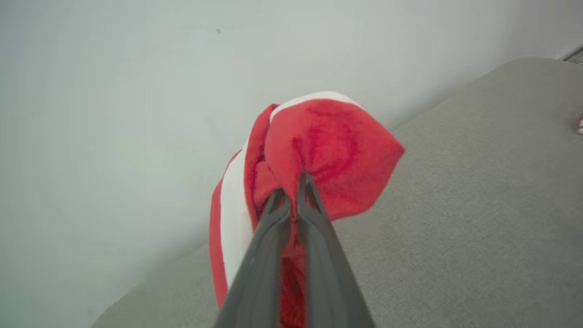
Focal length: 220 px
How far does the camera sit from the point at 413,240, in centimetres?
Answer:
25.8 cm
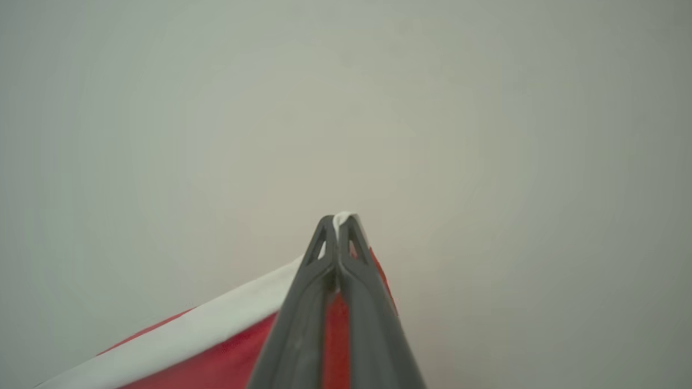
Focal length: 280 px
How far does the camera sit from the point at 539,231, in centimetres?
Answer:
29.3 cm
